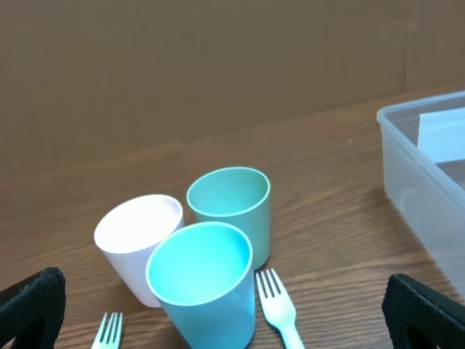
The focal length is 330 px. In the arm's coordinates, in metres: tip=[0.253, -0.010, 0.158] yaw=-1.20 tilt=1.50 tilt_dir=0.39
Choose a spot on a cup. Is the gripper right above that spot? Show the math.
Cup: at (138, 224)
Going straight down, the gripper lands: below the picture
Offset right in the picture ≈ -0.103 m
Offset up in the picture ≈ 0.172 m
Picture right, in the arm's axes = (cos(yaw), sin(yaw)) = (cos(-1.20), sin(-1.20)) = (0.362, -0.932)
Picture up, in the arm's axes = (-sin(yaw), cos(yaw)) = (0.932, 0.362)
Move = offset right × picture right + offset up × picture up = -0.103 × (0.362, -0.932) + 0.172 × (0.932, 0.362) = (0.123, 0.158) m
New position = tip + move = (0.253, -0.010) + (0.123, 0.158) = (0.376, 0.148) m
Distance to move = √(0.123² + 0.158²) = 0.200 m
Lined up (within 0.02 m)? 0.200 ≥ 0.02, so no
